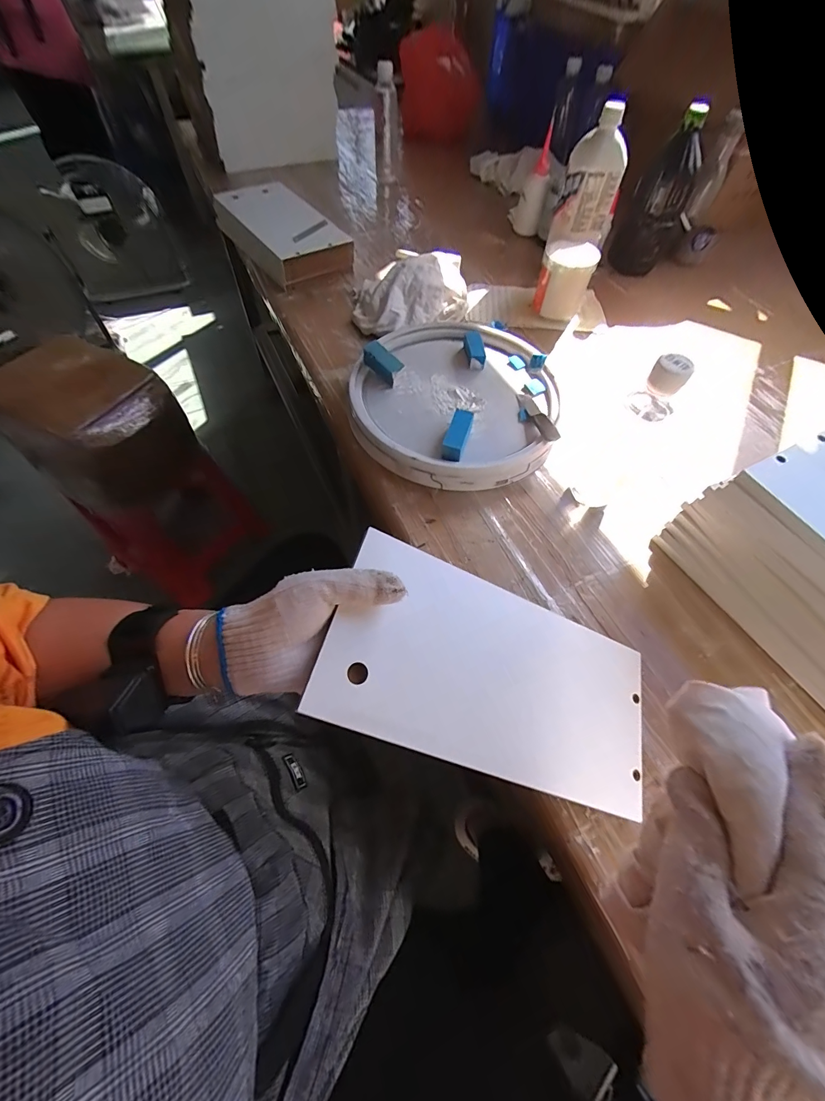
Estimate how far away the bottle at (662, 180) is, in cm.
69.8
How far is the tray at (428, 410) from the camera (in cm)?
54.1
